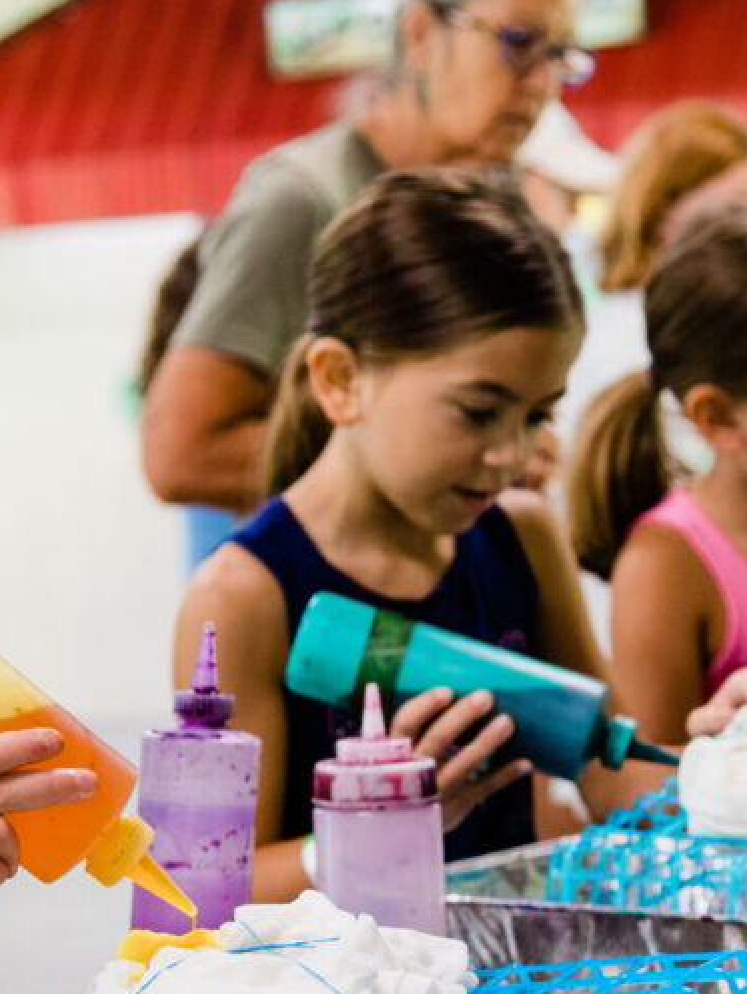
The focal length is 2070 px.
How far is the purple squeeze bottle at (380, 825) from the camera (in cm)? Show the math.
Edges: (371, 683), (382, 926)
Physical span ≈ 13.3 cm
Apparent span = √((382 - 371)² + (926 - 683)²) = 243 px
Distance = focal length · physical span / apparent span = 2070 · 13.3 / 243 = 113.3 cm
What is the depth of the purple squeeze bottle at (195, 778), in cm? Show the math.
Edges: (206, 624), (187, 931)
Physical span ≈ 16.0 cm
Apparent span = √((206 - 187)² + (931 - 624)²) = 308 px
Distance = focal length · physical span / apparent span = 2070 · 16.0 / 308 = 107.5 cm
